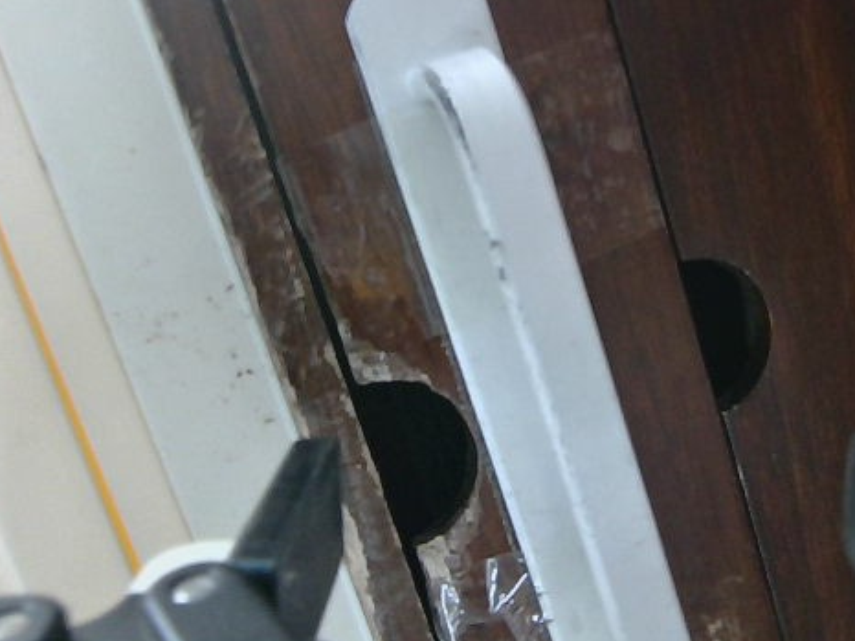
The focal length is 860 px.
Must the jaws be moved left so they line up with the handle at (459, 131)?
yep
